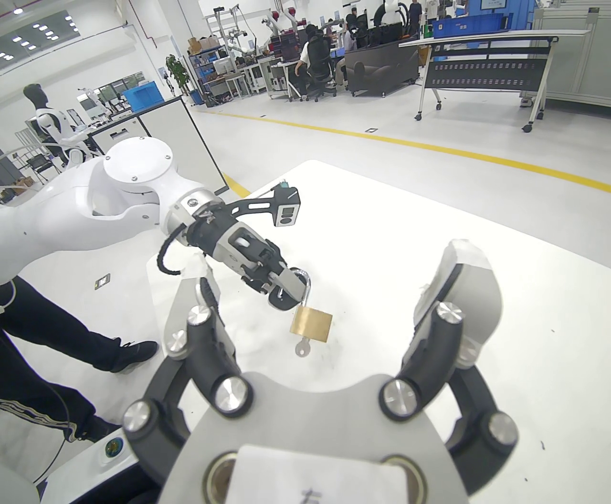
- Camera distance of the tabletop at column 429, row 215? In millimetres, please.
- 468 mm
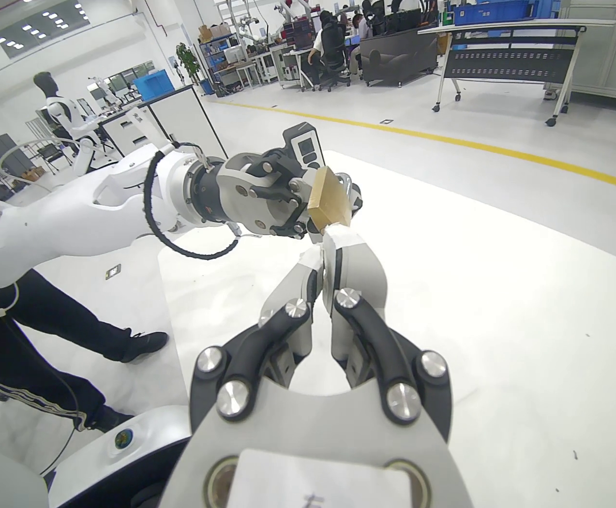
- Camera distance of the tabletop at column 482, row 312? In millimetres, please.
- 303 mm
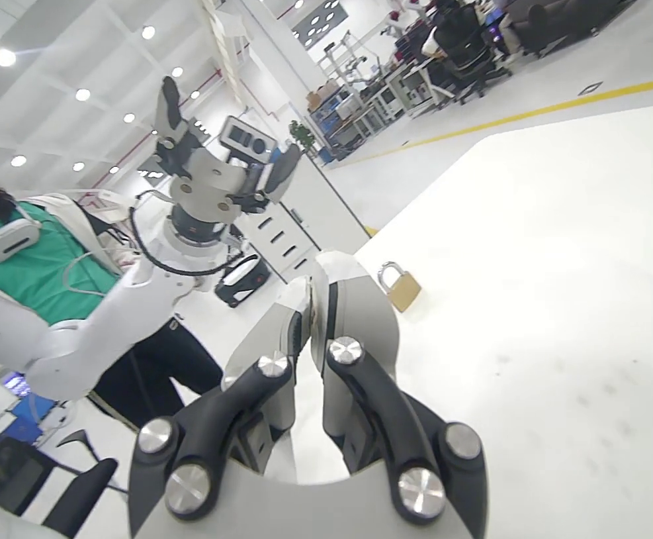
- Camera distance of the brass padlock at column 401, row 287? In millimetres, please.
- 425 mm
